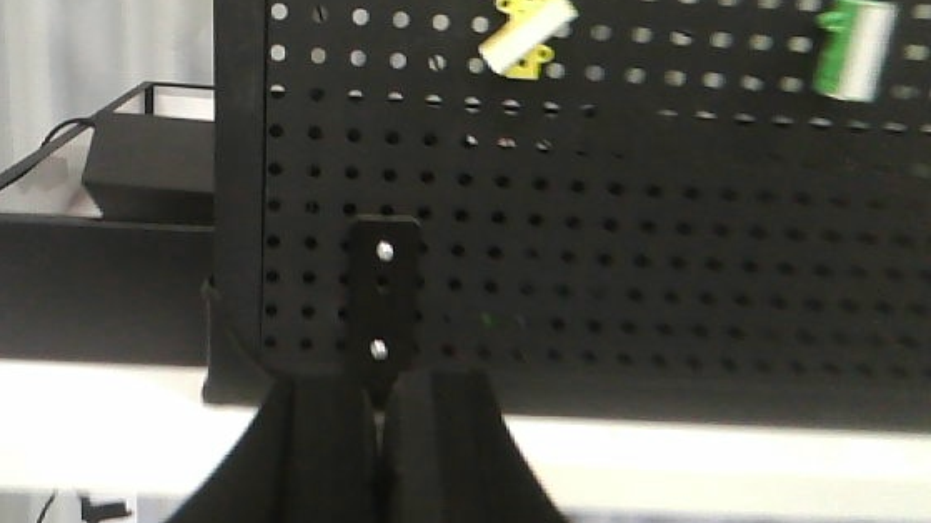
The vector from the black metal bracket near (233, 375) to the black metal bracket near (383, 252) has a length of 88 millimeters.
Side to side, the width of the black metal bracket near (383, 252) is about 29 millimeters.
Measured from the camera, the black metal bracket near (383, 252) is 350 millimeters away.
